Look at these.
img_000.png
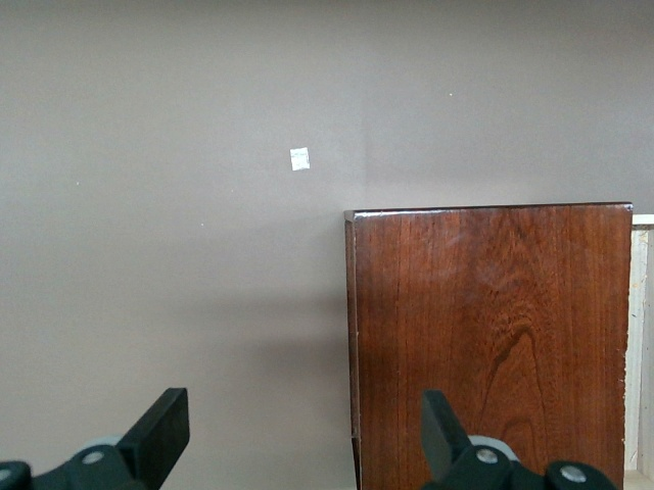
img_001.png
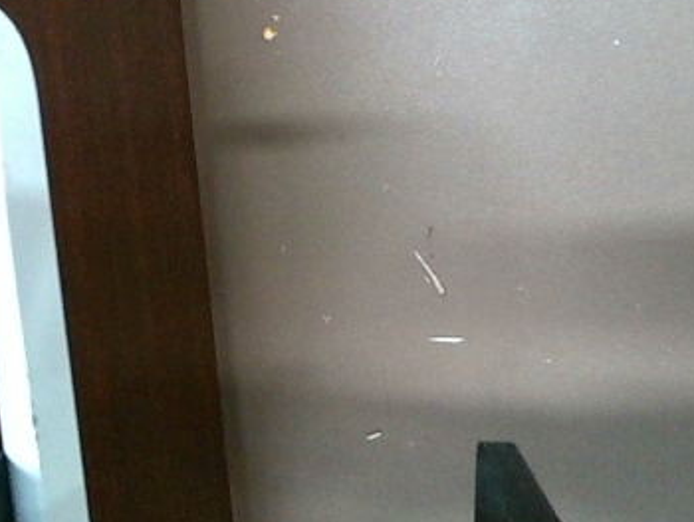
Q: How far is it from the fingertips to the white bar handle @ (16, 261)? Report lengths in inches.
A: about 2.6 inches
